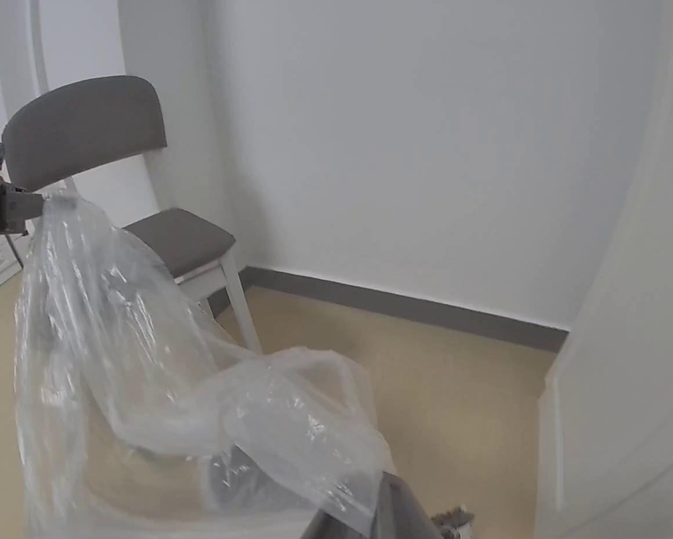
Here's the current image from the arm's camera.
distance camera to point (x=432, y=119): 65.0 centimetres
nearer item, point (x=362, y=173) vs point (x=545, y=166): point (x=545, y=166)
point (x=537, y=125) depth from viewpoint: 54.5 centimetres
